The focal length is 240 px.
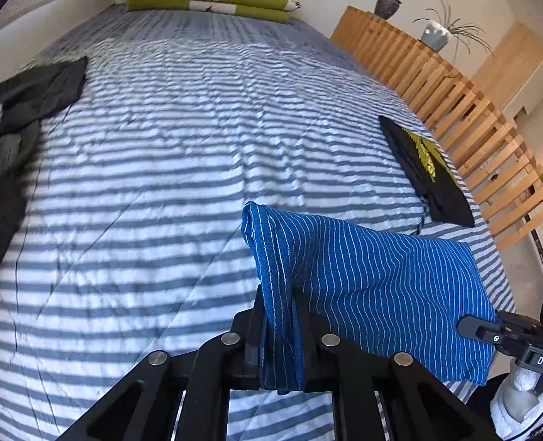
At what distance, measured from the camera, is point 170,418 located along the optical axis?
1.83 inches

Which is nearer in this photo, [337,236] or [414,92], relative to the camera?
[337,236]

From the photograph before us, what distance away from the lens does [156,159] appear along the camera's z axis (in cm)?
25.2

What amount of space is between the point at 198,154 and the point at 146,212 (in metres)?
0.099

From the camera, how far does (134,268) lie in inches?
7.36

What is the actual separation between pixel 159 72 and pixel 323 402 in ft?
1.837

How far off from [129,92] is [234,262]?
1.115 ft

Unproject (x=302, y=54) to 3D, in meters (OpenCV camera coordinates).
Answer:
(0.101, -0.583, 0.678)

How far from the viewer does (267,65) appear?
19.05 inches

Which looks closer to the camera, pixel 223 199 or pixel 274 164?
pixel 223 199

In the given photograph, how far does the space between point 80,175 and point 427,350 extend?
38.4 centimetres

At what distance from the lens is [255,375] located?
60 millimetres

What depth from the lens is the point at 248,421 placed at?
146 millimetres

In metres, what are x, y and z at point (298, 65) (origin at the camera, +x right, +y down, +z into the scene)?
(0.069, -0.421, 0.541)

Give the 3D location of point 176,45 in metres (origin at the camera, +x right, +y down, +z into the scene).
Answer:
(-0.240, -0.440, 0.441)

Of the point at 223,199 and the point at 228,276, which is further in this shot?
the point at 223,199

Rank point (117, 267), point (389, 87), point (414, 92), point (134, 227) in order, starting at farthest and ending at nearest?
point (389, 87), point (414, 92), point (134, 227), point (117, 267)

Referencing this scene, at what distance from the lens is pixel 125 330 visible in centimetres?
15.6

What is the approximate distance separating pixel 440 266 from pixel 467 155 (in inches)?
26.36

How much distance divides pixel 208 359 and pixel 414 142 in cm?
57.7

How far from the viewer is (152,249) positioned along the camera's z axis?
202 millimetres

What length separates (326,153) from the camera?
1.163 feet

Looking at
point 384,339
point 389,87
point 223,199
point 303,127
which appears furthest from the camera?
point 389,87
